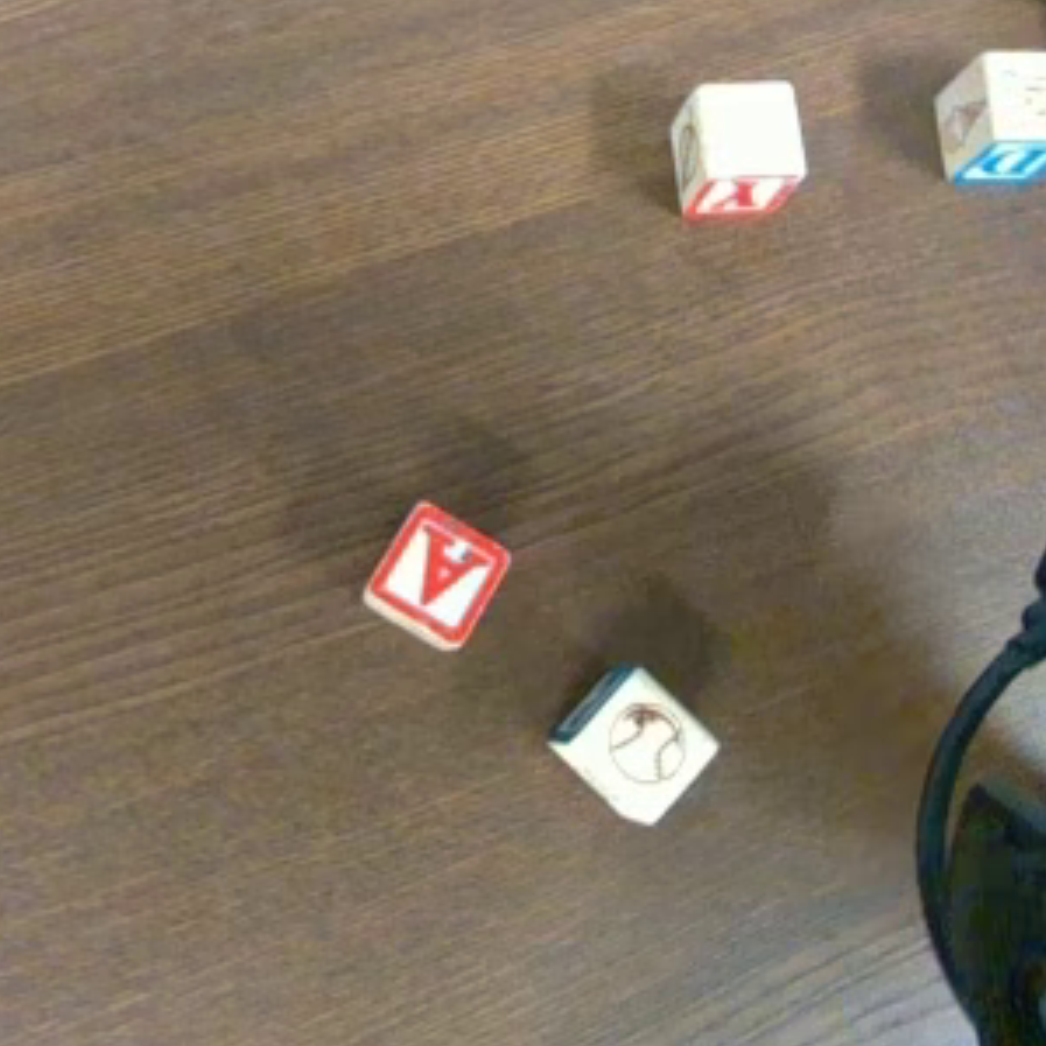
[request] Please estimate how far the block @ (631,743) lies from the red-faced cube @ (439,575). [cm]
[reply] 6.8 cm
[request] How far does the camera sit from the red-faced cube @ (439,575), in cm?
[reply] 31.0 cm
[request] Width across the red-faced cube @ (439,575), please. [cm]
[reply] 3.0 cm
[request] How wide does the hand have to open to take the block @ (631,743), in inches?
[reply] 1.4 in
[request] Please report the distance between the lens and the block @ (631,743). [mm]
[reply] 303 mm
